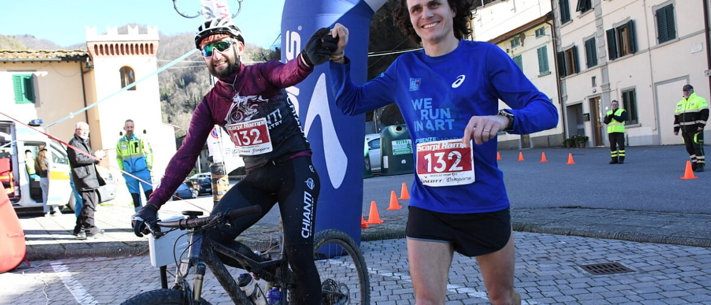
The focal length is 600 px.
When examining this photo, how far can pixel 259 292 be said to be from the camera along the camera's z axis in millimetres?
3312

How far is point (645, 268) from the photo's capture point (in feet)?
16.9

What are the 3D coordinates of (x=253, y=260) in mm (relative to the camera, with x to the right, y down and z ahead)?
(-565, 600, 3340)

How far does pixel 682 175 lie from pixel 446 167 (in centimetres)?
1182

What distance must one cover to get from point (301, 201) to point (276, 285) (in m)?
0.51

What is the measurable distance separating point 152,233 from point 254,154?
0.90 m

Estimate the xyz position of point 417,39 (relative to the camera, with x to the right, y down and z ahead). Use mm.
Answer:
(351, -643, 3424)

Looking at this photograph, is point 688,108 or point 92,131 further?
point 92,131

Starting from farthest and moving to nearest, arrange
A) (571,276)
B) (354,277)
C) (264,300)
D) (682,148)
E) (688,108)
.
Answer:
1. (682,148)
2. (688,108)
3. (571,276)
4. (354,277)
5. (264,300)

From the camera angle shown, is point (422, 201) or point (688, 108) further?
point (688, 108)

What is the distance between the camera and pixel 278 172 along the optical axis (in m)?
3.56

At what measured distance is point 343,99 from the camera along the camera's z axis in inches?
128

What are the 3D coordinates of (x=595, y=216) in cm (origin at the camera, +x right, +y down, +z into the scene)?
(312, 83, 782)

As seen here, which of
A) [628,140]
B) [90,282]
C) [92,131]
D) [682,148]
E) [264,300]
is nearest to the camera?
[264,300]

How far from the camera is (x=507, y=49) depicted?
136ft

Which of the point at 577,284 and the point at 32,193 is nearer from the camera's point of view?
the point at 577,284

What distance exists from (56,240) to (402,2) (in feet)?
28.4

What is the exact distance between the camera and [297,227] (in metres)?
3.49

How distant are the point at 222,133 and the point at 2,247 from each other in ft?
34.1

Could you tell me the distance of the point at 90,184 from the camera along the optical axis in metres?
9.94

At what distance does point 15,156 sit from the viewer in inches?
615

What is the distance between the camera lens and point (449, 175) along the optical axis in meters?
2.80

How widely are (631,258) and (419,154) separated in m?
3.59
